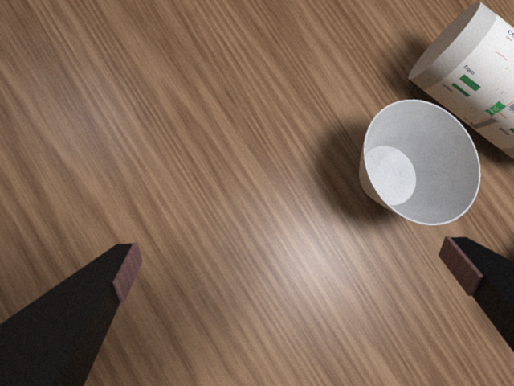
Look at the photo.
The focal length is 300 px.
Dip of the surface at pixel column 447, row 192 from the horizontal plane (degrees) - 65 deg
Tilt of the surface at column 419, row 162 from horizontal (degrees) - 63 deg
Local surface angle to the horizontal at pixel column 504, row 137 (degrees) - 83 deg
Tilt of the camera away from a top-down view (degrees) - 16 deg
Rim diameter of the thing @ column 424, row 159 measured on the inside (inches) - 3 inches
